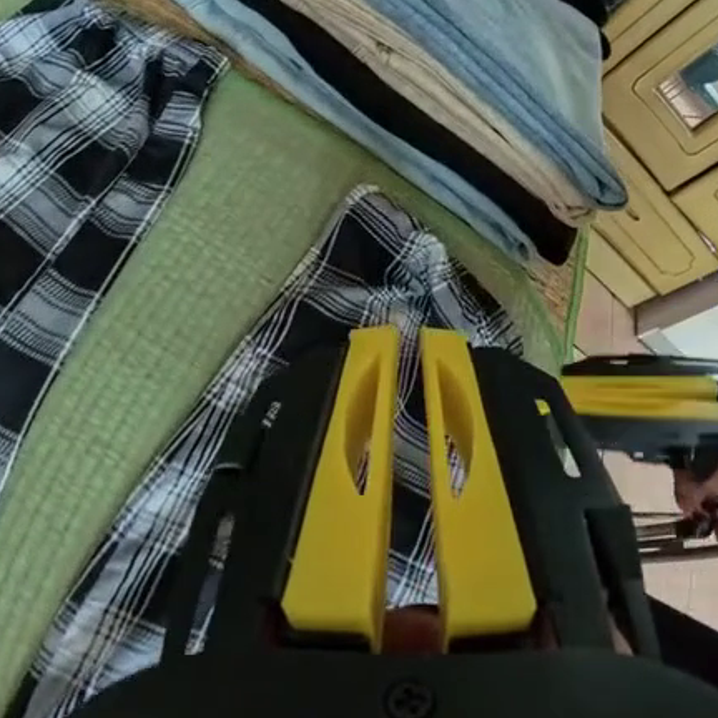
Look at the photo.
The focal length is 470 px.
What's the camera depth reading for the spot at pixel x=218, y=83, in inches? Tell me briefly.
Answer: Estimated at 12.3 inches.
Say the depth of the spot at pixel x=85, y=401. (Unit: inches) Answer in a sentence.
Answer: It's roughly 8.5 inches from the lens.
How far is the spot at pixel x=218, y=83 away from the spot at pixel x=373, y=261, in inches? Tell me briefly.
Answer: ~7.3 inches
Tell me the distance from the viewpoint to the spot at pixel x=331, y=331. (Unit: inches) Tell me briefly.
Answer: Roughly 11.3 inches from the viewpoint.
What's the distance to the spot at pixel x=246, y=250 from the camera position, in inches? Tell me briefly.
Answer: 11.2 inches or so.
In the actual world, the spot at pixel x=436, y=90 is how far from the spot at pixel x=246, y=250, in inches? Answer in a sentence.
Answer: My estimate is 7.2 inches.
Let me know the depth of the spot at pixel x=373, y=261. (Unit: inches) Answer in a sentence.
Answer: I'd estimate 12.3 inches.
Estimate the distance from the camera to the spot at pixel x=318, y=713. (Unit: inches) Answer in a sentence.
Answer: It's roughly 1.8 inches from the lens.
